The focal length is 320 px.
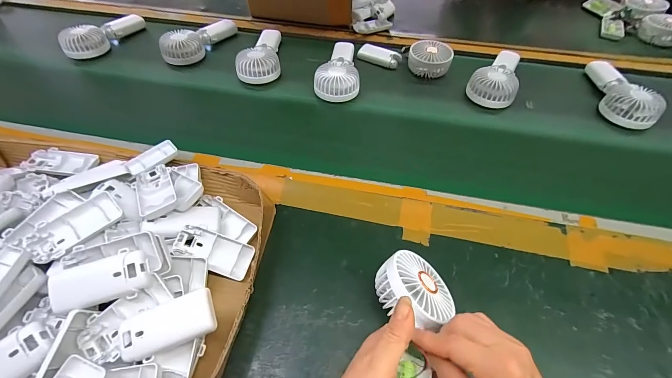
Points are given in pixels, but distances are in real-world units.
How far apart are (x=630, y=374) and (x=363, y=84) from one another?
0.573 meters

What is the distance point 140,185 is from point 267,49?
14.66 inches

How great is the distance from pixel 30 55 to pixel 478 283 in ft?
4.265

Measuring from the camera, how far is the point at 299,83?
0.644 meters

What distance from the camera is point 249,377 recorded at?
345 mm

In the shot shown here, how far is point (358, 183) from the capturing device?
482 millimetres

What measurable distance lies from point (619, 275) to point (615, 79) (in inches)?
15.67

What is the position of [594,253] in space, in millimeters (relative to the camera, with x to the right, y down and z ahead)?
(342, 86, 416)

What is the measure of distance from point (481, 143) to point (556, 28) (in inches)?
21.66

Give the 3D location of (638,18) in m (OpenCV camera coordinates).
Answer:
(0.707, -0.396, 0.736)

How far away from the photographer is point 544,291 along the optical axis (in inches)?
15.53

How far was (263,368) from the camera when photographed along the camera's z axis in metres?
0.349

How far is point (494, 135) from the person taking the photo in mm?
569

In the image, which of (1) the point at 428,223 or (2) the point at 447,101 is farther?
(2) the point at 447,101

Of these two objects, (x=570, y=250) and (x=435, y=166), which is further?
(x=435, y=166)

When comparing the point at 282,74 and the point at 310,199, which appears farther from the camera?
the point at 282,74

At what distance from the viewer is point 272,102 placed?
0.620 metres

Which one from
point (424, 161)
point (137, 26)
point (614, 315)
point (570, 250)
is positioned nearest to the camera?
point (614, 315)

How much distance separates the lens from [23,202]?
0.394 metres

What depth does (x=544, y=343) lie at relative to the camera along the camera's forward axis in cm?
36.2

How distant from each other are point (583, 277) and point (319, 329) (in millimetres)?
338

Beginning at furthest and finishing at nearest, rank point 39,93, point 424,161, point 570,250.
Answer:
point 39,93 → point 424,161 → point 570,250

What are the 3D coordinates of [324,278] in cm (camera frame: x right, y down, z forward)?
(-1.5, 11.6, 40.8)
